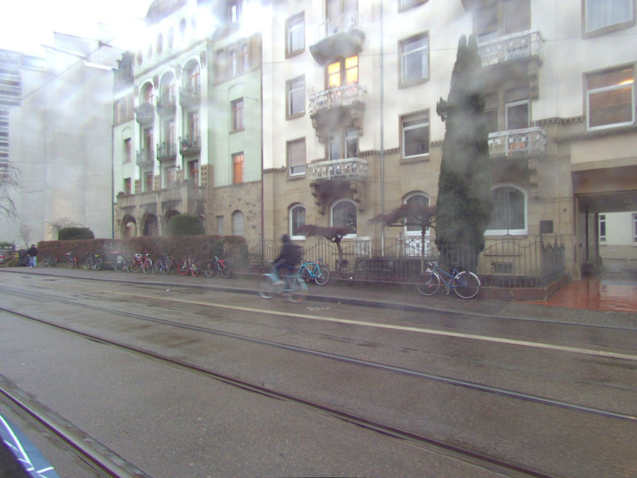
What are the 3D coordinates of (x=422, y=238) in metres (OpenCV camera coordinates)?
(3.99, -0.03, 15.10)

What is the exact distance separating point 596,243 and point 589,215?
5.55 m

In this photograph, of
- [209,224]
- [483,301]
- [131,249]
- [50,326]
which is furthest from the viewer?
[209,224]

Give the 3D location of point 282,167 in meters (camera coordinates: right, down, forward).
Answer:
(-2.12, -4.13, 23.52)

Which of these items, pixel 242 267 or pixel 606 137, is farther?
pixel 242 267

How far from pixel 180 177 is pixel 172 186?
33.8 inches

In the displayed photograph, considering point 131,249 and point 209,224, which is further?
point 209,224

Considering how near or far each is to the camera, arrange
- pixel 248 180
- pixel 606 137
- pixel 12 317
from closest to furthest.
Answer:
pixel 12 317 → pixel 606 137 → pixel 248 180

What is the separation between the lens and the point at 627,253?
105ft

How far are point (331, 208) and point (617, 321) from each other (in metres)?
14.7

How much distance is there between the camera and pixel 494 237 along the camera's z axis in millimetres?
15472

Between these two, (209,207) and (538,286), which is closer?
(538,286)

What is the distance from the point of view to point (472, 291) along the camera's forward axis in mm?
10510

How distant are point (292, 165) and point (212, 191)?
7081mm

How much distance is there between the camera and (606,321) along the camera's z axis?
303 inches

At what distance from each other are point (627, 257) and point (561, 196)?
80.0 ft

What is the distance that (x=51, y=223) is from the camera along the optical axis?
50554 millimetres

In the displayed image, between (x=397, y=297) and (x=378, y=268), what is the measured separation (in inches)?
183

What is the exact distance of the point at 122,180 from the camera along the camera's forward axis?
118 ft

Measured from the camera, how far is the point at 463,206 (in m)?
11.2

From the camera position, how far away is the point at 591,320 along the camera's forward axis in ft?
25.6

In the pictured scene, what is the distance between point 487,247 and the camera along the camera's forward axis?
34.1ft

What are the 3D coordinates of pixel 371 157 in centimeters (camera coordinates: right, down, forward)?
(258, -386, 1919)
